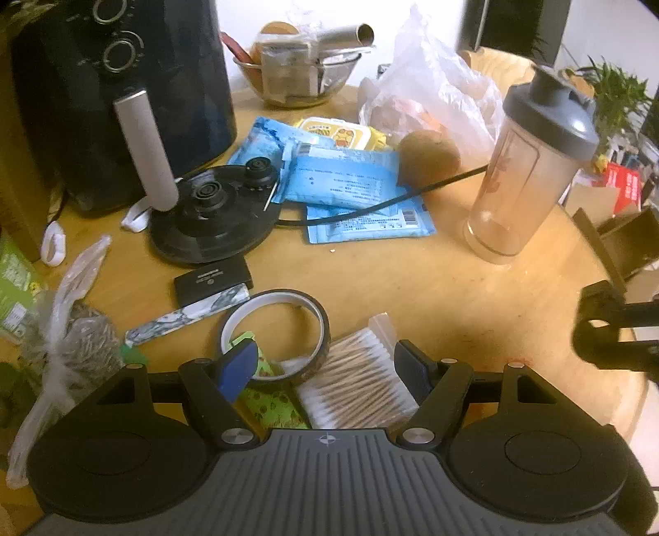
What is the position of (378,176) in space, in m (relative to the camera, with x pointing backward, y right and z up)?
(-0.263, 0.042, 0.090)

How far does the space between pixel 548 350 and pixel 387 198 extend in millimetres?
197

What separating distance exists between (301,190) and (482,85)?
274 millimetres

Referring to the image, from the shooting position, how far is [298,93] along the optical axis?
349 millimetres

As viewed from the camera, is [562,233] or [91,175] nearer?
[91,175]

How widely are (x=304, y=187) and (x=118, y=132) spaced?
17.6cm

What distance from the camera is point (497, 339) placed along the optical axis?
0.21 meters

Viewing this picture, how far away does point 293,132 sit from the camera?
282 millimetres

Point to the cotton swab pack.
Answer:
[358, 379]

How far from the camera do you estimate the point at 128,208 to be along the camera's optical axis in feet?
0.87

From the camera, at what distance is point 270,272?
24.0cm

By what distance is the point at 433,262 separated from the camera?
0.25 meters

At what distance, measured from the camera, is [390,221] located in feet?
0.86

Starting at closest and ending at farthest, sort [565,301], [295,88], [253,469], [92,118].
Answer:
[253,469] < [92,118] < [565,301] < [295,88]

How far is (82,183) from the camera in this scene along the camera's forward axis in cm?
21.1

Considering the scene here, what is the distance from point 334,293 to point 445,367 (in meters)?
0.14

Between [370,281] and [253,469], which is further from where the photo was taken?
[370,281]

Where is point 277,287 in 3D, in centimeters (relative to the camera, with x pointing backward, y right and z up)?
(-23.1, -4.2, -0.8)
